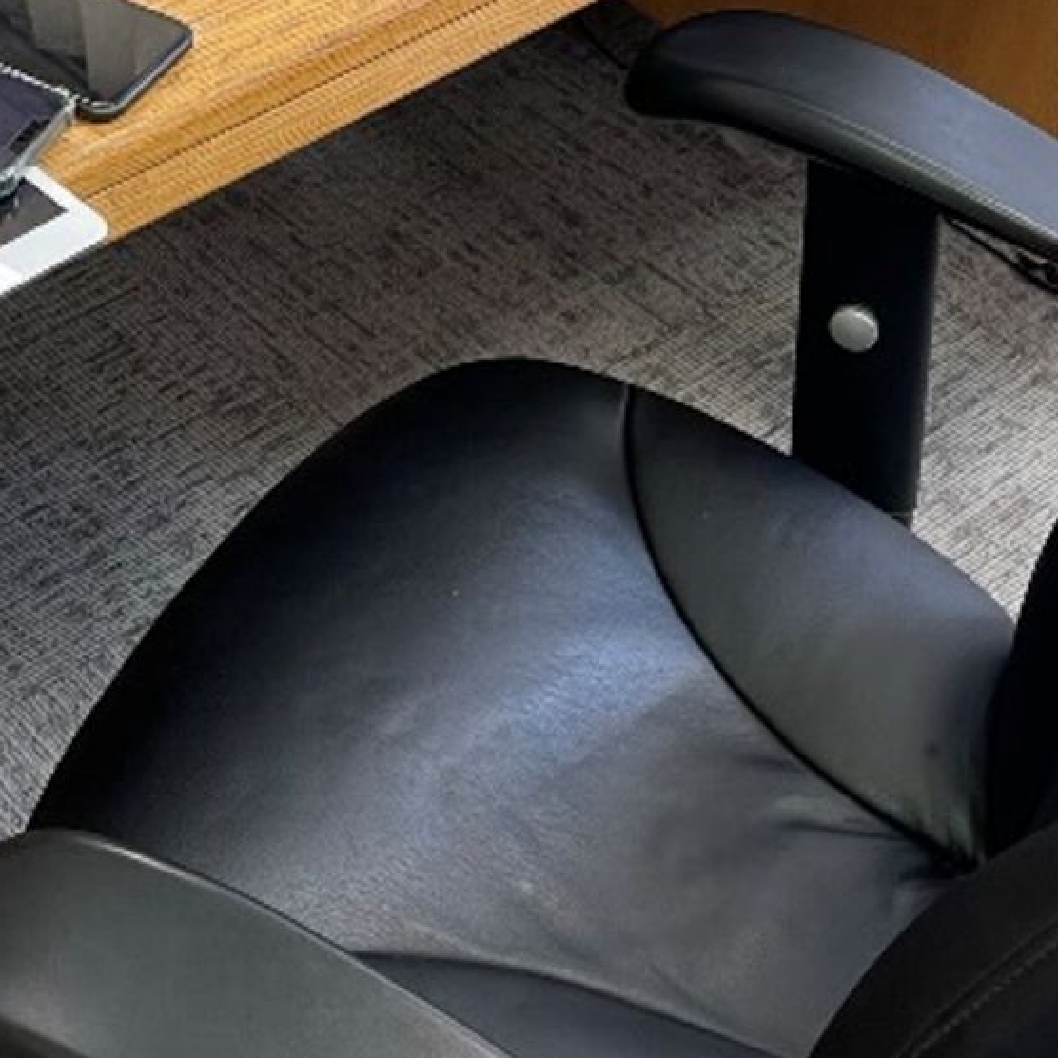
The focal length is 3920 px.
What distance separates the black leather seat cushion at 573,765 from the camera? -> Around 1.90 m.
